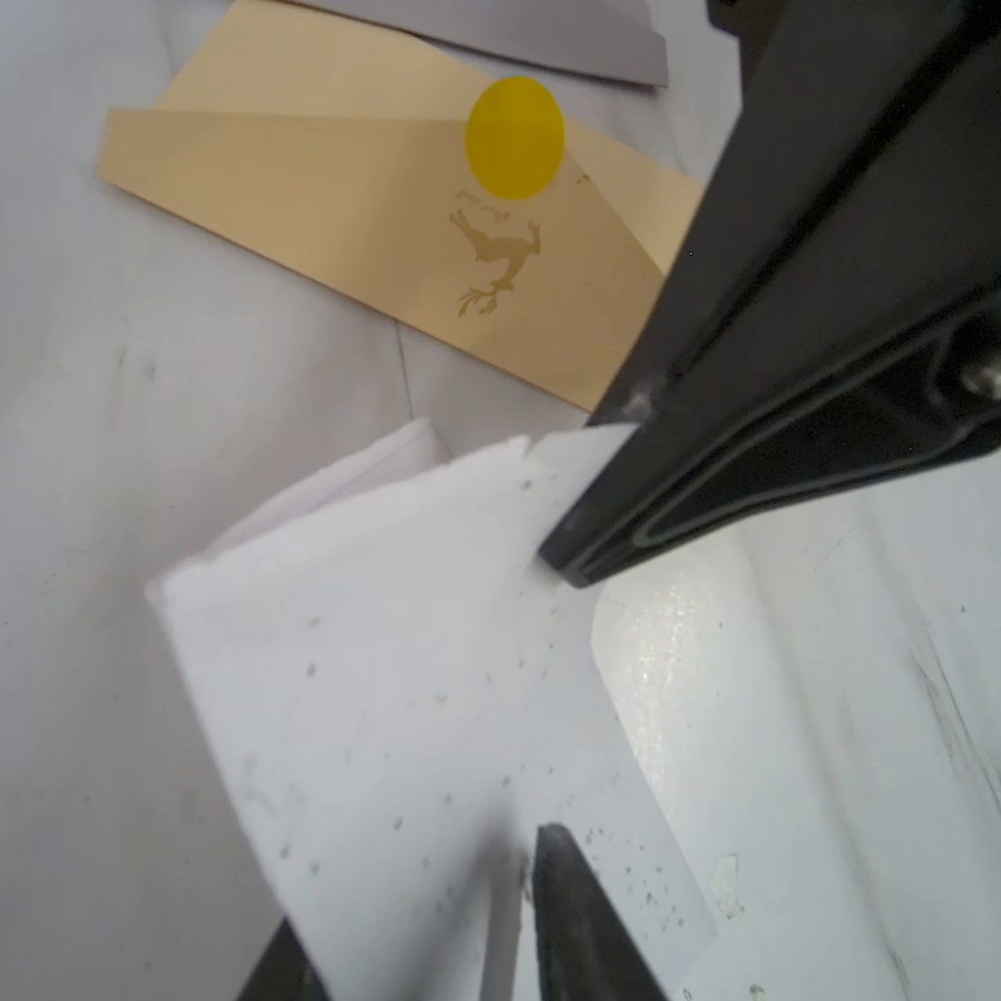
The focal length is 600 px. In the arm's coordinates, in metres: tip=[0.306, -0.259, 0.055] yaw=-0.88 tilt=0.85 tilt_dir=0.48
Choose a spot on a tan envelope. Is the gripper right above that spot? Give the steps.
Tan envelope: pixel (298, 143)
Going straight down, the gripper lands at: (409, 831)
Gap right in the image ≈ -0.040 m
Gap up in the image ≈ 0.185 m
Image right, in the arm's axes = (cos(yaw), sin(yaw)) = (cos(-0.88), sin(-0.88)) = (0.637, -0.771)
Image up, in the arm's axes = (-sin(yaw), cos(yaw)) = (0.771, 0.637)
Move = gap right × image right + gap up × image up = -0.040 × (0.637, -0.771) + 0.185 × (0.771, 0.637) = (0.117, 0.149) m
Goal = tip + move = (0.306, -0.259) + (0.117, 0.149) = (0.423, -0.110) m
Length of the move = √(0.117² + 0.149²) = 0.189 m
Lined up (within 0.02 m)? 0.189 ≥ 0.02, so no
